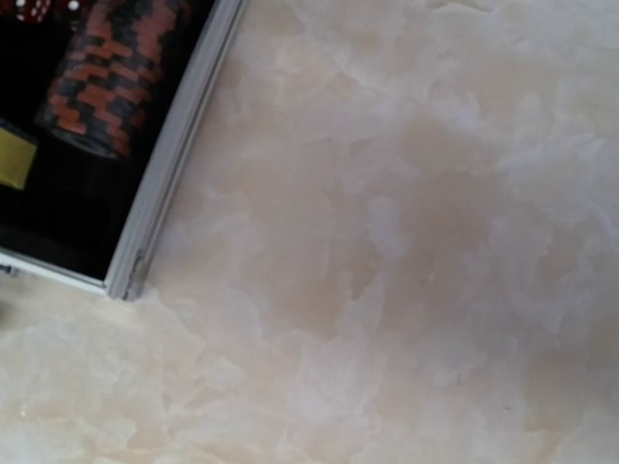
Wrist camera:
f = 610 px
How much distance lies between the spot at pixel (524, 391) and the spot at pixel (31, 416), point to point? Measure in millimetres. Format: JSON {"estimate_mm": 193}
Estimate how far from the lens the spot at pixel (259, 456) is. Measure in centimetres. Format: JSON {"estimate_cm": 22.2}
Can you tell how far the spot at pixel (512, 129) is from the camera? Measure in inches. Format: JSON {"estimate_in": 9.7}
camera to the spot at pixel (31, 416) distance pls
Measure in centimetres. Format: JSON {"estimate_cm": 22.2}
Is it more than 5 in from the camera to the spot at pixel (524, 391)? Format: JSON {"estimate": true}
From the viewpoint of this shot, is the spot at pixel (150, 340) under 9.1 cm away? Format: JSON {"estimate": false}
